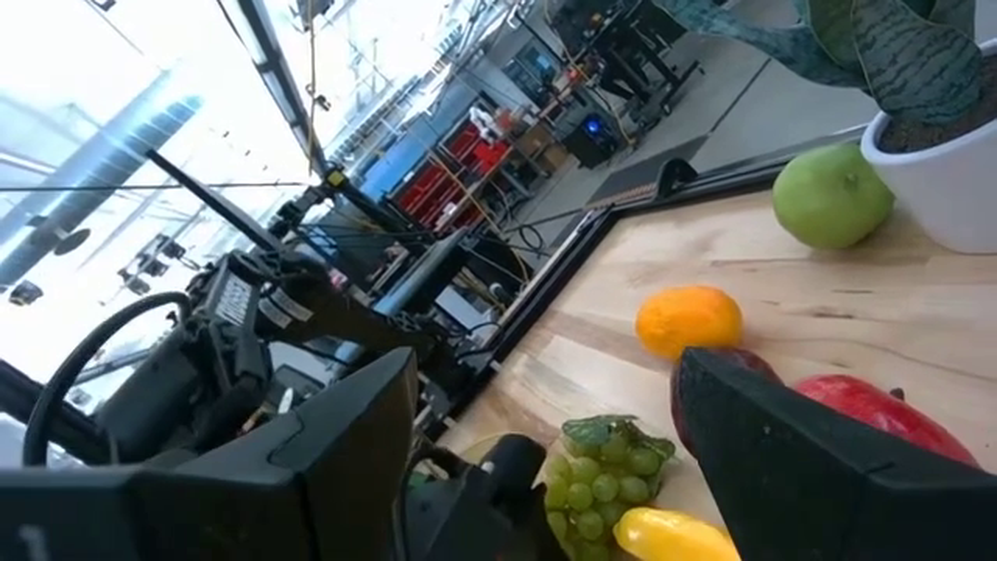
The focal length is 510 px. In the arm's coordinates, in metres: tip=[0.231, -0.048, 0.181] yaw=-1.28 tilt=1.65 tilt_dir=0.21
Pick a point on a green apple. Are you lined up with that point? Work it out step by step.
Green apple: pixel (832, 197)
Going straight down, the gripper lands: below the image
Error right in the image ~ 0.155 m
Error up in the image ~ 0.239 m
Image right, in the arm's axes = (cos(yaw), sin(yaw)) = (cos(-1.28), sin(-1.28)) = (0.287, -0.958)
Image up, in the arm's axes = (-sin(yaw), cos(yaw)) = (0.958, 0.287)
Move = error right * image right + error up * image up = 0.155 * (0.287, -0.958) + 0.239 * (0.958, 0.287) = (0.273, -0.080) m
Target = tip + move = (0.231, -0.048) + (0.273, -0.080) = (0.504, -0.128) m
Length of the move = sqrt(0.273**2 + (-0.080)**2) = 0.284 m
Lined up (within 0.02 m)? 0.284 >= 0.02, so no
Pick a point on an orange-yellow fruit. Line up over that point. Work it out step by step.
Orange-yellow fruit: pixel (690, 314)
Going straight down, the gripper lands: below the image
Error right in the image ~ 0.036 m
Error up in the image ~ 0.255 m
Image right, in the arm's axes = (cos(yaw), sin(yaw)) = (cos(-1.28), sin(-1.28)) = (0.287, -0.958)
Image up, in the arm's axes = (-sin(yaw), cos(yaw)) = (0.958, 0.287)
Move = error right * image right + error up * image up = 0.036 * (0.287, -0.958) + 0.255 * (0.958, 0.287) = (0.255, 0.039) m
Target = tip + move = (0.231, -0.048) + (0.255, 0.039) = (0.486, -0.009) m
Length of the move = sqrt(0.255**2 + 0.039**2) = 0.258 m
Already lined up (within 0.02 m)? 0.258 >= 0.02, so no
